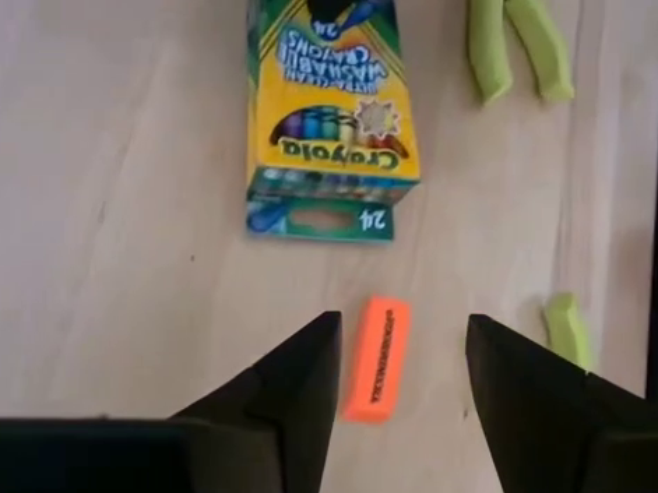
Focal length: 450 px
Is the distance from the camera to the surface at (588, 169) smaller than the distance from the camera to the surface at (419, 129)?
no
The surface at (481, 224) vs the surface at (563, 421): how much deeper into the scene is the first (mm)? Roughly is fine. Use a full sentence.
With the surface at (563, 421) set to zero depth, the surface at (481, 224) sits at 189 millimeters.
Tell me the distance between the camera and the surface at (17, 263). Measure in mm. Roughly is fine. Use a full sentence.
The estimated depth of the surface at (17, 263) from the camera is 174 millimeters.
Of the surface at (458, 469) and the surface at (81, 67), which lies nearer to the camera? Use a full sentence.
Of the two, the surface at (458, 469) and the surface at (81, 67), the one nearest the camera is the surface at (81, 67).
Next, the distance between the surface at (588, 169) and the surface at (81, 67). Measure in mm. Roughly is fine. Use a full sentence.
The vector from the surface at (588, 169) to the surface at (81, 67) has a length of 289 millimeters.
